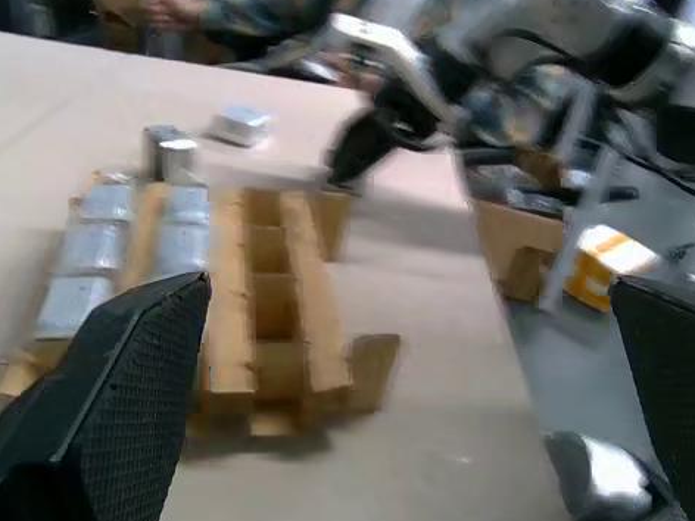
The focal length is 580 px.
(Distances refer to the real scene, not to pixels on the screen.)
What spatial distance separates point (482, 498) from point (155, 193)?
251 millimetres

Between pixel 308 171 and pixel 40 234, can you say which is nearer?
pixel 40 234

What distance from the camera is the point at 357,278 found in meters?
0.39

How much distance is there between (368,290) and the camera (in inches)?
15.17

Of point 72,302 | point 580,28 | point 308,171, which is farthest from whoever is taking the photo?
point 308,171

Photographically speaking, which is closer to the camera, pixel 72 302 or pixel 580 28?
pixel 72 302

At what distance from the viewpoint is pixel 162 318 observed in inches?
3.23

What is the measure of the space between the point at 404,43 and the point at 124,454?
0.40m

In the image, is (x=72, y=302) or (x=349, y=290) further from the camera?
(x=349, y=290)

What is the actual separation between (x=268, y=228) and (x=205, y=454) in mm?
139

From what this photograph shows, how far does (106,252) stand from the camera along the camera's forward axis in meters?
0.30

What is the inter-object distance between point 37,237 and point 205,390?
205 millimetres

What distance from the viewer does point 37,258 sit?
36.4 centimetres

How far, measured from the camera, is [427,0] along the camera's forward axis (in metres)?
1.03

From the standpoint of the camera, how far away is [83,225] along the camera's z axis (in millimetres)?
308

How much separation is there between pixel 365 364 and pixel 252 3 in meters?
1.08

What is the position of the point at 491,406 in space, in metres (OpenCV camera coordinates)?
(0.077, 0.080, 0.313)

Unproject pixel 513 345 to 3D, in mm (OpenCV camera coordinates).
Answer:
(103, 53, 361)

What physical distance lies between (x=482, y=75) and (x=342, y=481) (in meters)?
0.30

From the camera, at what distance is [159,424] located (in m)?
0.08

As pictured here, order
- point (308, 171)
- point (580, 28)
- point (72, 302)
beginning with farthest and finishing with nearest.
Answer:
point (308, 171) → point (580, 28) → point (72, 302)

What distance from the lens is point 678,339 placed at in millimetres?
83

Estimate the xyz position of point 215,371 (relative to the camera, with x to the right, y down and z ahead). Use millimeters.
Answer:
(-59, 50, 261)
